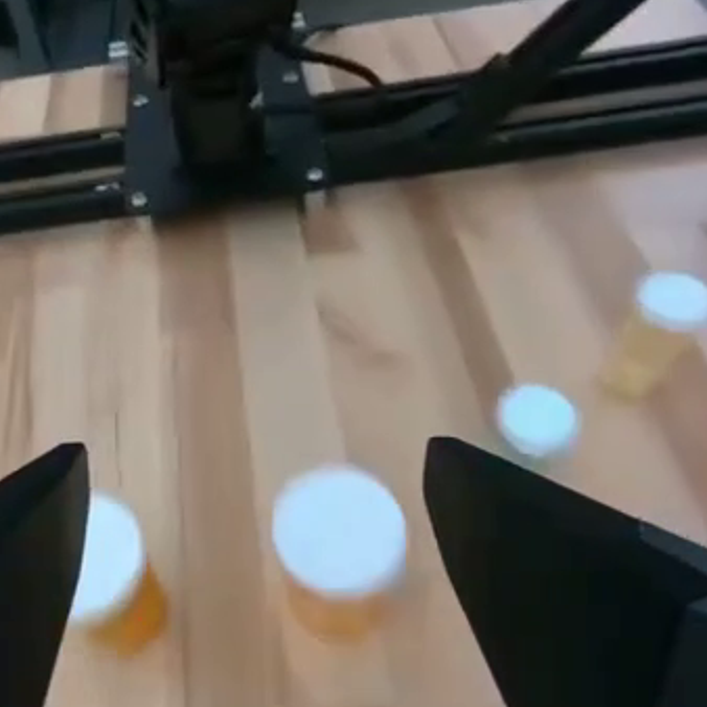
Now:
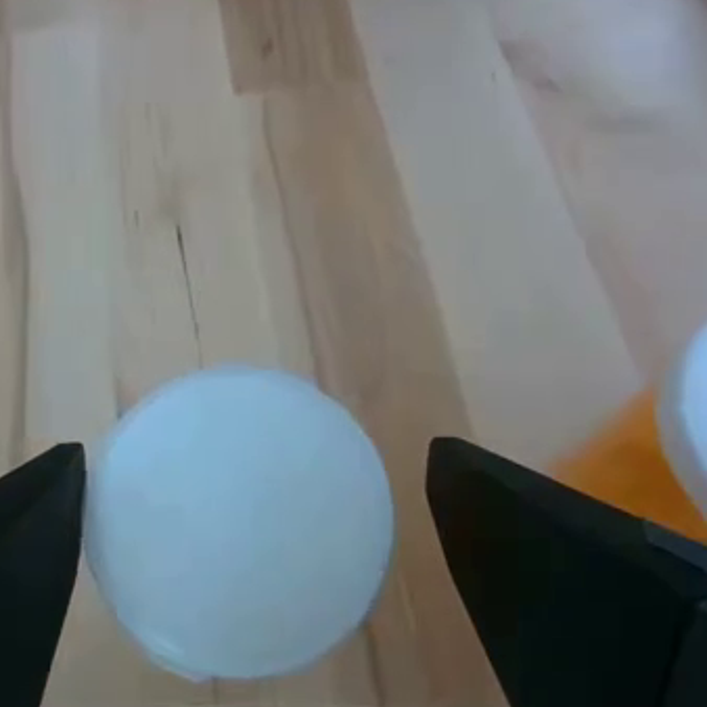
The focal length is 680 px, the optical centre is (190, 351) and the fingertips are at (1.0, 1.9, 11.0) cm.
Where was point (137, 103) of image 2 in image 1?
[103, 339]
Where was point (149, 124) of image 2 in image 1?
[108, 352]
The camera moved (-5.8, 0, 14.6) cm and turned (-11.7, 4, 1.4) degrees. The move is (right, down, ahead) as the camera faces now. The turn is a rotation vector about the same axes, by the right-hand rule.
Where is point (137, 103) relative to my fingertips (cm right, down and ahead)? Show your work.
Match in image 1: (103, 339)
Lens distortion: small
Without the rotation = (103, 339) rotated by (11.7, -4, -1.4) degrees = (49, 199)
Shift in y = 199 − 103 = 96 px
Pixels from centre = 199 − 351 = -152 px
Depth = (focal length × move down − pixels from centre × move ahead) / shift = (680 × 0 − (-152) × 14.6) / 96 = (0 − (-2219.2)) / 96 = 2219.2 / 96 = 23.1 cm
Right of the camera = (x − centre x) × depth / focal length = (137 − 190) × 23.1 / 680 = -1.8 cm
Down from the camera = (y − centre y) × depth / focal length = (103 − 351) × 23.1 / 680 = -8.4 cm
From the fingertips = (right, down, depth) − fingertips = (-1.8, -8.4, 23.1) − (1.0, 1.9, 11.0) = (-2.8, -10.3, 12.1) cm
Between the fingers? no
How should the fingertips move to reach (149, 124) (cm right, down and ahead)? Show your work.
Match in image 1: (108, 352)
Lens distortion: small
Without the rotation = (108, 352) rotated by (11.7, -4, -1.4) degrees = (55, 213)
Shift in x = 55 − 149 = -94 px
Pixels from centre = 55 − 190 = -135 px
Depth = (focal length × move right − pixels from centre × move ahead) / shift = (680 × (-5.8) − (-135) × 14.6) / (-94) = (-3944 − (-1971)) / (-94) = -1973 / (-94) = 21.0 cm
Right of the camera = (x − centre x) × depth / focal length = (149 − 190) × 21.0 / 680 = -1.3 cm
Down from the camera = (y − centre y) × depth / focal length = (124 − 351) × 21.0 / 680 = -7.0 cm
From the fingertips = (right, down, depth) − fingertips = (-1.3, -7.0, 21.0) − (1.0, 1.9, 11.0) = (-2.3, -8.9, 10.0) cm
Between the fingers? no
